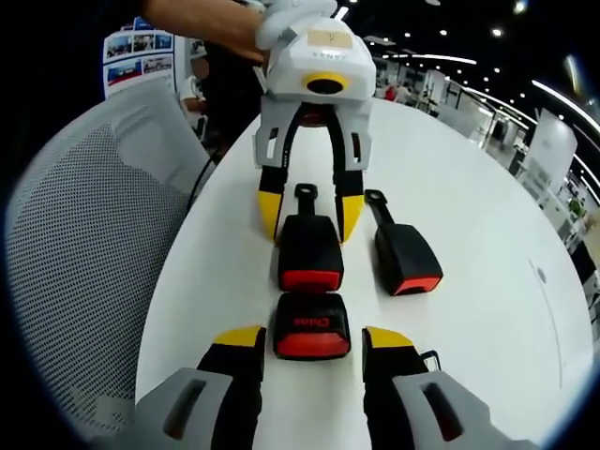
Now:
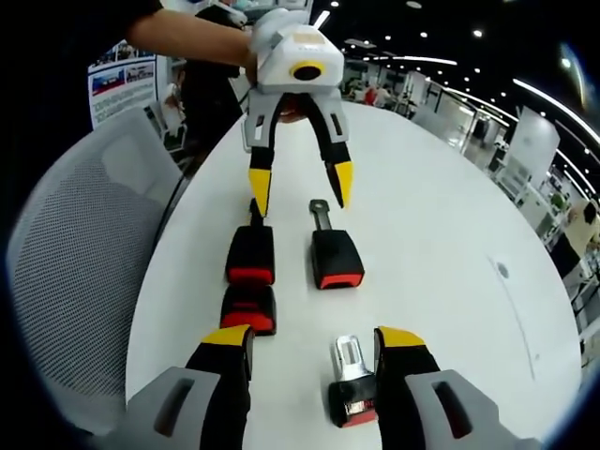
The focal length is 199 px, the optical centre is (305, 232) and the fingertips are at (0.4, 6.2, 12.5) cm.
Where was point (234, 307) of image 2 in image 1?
[297, 324]
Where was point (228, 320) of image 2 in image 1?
[291, 339]
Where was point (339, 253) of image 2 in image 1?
[413, 252]
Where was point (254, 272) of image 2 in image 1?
[316, 276]
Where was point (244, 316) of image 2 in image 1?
[312, 336]
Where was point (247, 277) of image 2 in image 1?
[306, 283]
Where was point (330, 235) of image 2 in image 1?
[398, 230]
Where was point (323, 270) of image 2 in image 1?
[401, 273]
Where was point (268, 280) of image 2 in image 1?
[333, 286]
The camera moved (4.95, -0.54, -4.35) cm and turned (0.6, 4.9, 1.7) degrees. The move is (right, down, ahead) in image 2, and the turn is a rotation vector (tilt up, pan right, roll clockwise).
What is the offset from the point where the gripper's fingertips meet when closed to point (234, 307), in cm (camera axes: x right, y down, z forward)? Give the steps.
Match in image 1: (297, 324)
Lens distortion: too large to triangulate
Depth by eye ≈ 15.9 cm
Right of the camera ≈ -6.3 cm
Down from the camera ≈ 6.6 cm
Offset = (right, down, depth) - fingertips = (-6.3, 6.6, 15.9) - (0.4, 6.2, 12.5) = (-6.7, 0.4, 3.4) cm
Would the fingertips close on that exact spot? no
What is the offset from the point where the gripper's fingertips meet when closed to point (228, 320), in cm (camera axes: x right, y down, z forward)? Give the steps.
Match in image 1: (291, 339)
Lens distortion: too large to triangulate
Depth by eye ≈ 15.4 cm
Right of the camera ≈ -6.8 cm
Down from the camera ≈ 7.8 cm
Offset = (right, down, depth) - fingertips = (-6.8, 7.8, 15.4) - (0.4, 6.2, 12.5) = (-7.2, 1.6, 2.9) cm
Would the fingertips close on that exact spot? no
